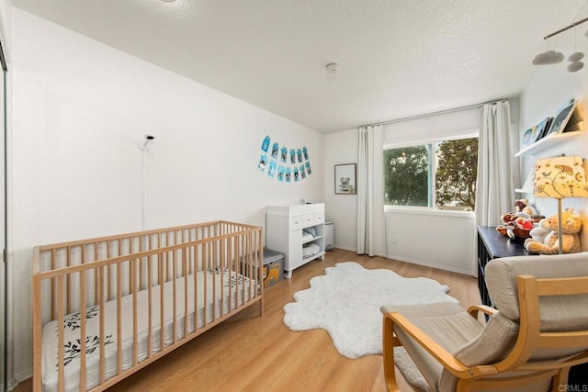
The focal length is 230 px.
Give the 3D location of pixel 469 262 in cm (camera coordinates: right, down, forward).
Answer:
(241, 91, 311)

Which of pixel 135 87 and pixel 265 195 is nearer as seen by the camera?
pixel 135 87

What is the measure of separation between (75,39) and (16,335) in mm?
2071

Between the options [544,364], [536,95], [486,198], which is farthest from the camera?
[486,198]

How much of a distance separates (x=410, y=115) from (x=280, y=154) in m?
2.05

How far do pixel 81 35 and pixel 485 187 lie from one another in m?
4.35

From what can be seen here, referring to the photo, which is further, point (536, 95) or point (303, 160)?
point (303, 160)

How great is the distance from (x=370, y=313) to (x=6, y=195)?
2.79m

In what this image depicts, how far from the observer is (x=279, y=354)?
165cm

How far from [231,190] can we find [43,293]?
1.75 metres

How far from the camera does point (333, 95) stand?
271cm

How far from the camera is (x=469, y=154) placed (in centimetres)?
322

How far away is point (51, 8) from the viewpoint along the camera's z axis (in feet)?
4.77

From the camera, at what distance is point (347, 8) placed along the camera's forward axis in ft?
4.66

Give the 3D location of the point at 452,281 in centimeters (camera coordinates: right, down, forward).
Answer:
(201, 108, 288)

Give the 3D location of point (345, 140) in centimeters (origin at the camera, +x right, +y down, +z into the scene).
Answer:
(98, -104, 430)

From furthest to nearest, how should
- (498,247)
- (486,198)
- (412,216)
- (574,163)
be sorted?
(412,216), (486,198), (498,247), (574,163)

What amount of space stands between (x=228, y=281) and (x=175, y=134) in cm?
154

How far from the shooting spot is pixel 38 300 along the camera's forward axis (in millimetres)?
1047

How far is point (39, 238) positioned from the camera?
1536 millimetres

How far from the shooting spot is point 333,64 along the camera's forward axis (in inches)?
79.6

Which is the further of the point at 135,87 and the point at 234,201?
the point at 234,201

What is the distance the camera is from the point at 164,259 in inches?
84.7
